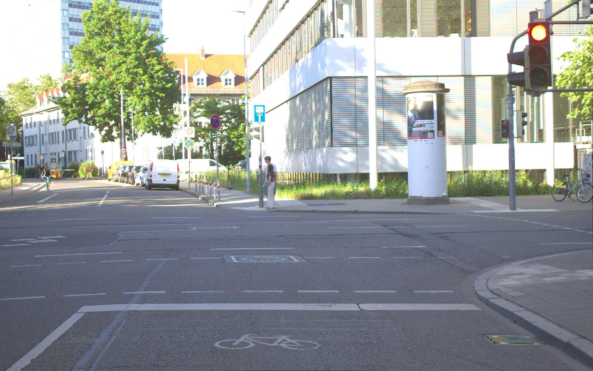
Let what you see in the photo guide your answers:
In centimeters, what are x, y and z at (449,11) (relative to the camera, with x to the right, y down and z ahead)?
(774, -846, 5301)

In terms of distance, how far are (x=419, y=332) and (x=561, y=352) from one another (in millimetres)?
1398

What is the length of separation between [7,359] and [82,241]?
12954 millimetres

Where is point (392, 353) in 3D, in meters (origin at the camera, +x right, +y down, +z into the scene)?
(0.81, 1.42, 8.81)

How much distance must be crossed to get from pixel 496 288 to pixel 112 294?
4.75 meters

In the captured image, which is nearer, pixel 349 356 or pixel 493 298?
pixel 349 356

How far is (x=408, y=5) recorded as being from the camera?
5200 centimetres

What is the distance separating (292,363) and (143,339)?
1620 mm

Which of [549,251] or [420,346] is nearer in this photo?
[420,346]

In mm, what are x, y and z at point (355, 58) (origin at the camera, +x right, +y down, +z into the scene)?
(2711, -5406, 46914)

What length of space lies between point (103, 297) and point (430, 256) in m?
6.61

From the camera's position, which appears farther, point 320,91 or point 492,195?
point 320,91

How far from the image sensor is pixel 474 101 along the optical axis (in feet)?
156

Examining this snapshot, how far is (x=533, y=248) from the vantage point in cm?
1877

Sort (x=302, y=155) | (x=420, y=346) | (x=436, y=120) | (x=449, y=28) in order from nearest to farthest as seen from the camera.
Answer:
1. (x=420, y=346)
2. (x=436, y=120)
3. (x=449, y=28)
4. (x=302, y=155)

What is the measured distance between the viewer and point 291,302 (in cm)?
1188

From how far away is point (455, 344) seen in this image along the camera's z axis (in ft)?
30.6

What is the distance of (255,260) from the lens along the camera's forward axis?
54.9 ft

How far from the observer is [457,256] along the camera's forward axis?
57.1 ft

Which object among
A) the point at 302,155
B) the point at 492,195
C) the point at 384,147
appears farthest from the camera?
the point at 302,155

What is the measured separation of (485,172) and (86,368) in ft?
115

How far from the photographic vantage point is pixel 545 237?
20.7 meters

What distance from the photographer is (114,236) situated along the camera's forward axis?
73.4 feet
